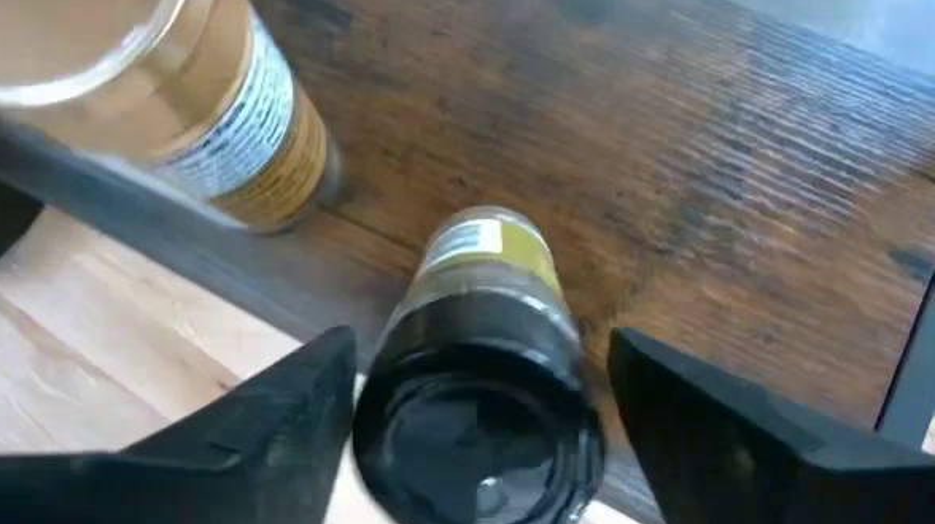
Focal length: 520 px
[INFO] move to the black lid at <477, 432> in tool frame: 0.4 centimetres to the left, then 0.0 centimetres down, then 2.7 centimetres back
